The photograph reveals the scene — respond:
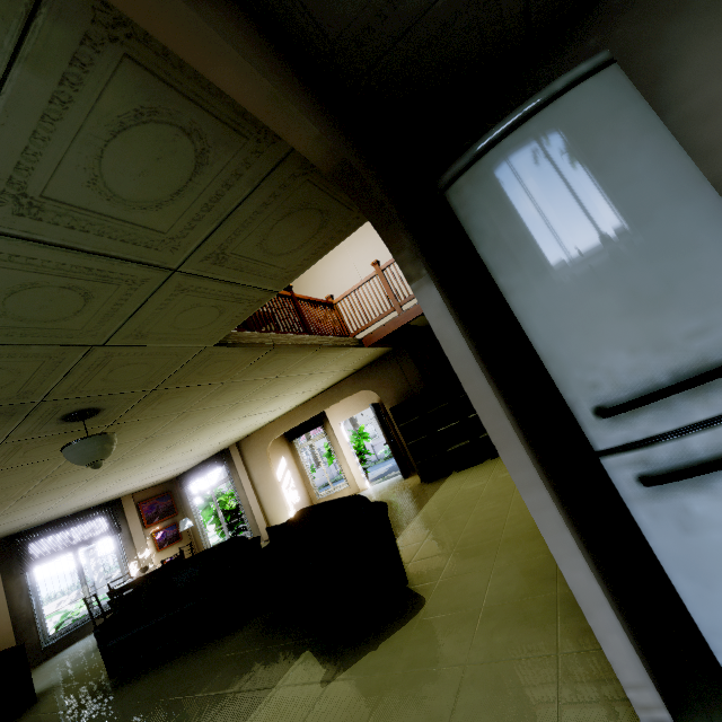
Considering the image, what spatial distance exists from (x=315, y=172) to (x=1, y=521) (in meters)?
8.79

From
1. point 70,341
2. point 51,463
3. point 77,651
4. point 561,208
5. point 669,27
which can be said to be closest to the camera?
point 561,208

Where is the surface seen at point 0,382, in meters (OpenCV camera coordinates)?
(-2.62, 0.16, 2.62)

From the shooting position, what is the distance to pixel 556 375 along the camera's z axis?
1423 millimetres

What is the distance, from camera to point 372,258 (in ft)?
26.7

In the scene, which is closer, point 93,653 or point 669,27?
point 669,27

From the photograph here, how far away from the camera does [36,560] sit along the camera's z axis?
8.30 metres

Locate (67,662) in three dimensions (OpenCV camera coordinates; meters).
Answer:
(-5.42, 5.57, 6.66)

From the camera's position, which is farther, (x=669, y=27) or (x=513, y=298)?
(x=669, y=27)

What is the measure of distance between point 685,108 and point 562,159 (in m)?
0.97

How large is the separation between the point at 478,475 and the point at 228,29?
6188 mm

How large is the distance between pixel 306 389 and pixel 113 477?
4292 millimetres

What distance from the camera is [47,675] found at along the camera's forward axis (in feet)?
21.0

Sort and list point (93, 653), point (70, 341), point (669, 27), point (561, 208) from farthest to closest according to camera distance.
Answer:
point (93, 653) > point (70, 341) > point (669, 27) > point (561, 208)

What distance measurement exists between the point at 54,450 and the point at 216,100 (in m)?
4.82

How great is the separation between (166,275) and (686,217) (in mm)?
2605

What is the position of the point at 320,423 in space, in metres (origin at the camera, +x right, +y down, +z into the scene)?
(-1.26, 1.96, 11.33)

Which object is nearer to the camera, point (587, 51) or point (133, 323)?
point (587, 51)

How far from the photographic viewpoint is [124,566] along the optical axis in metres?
9.62

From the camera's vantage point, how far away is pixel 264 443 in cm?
982

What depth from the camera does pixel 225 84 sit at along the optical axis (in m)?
0.98

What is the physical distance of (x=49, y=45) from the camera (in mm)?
1108

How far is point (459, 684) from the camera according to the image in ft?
6.12
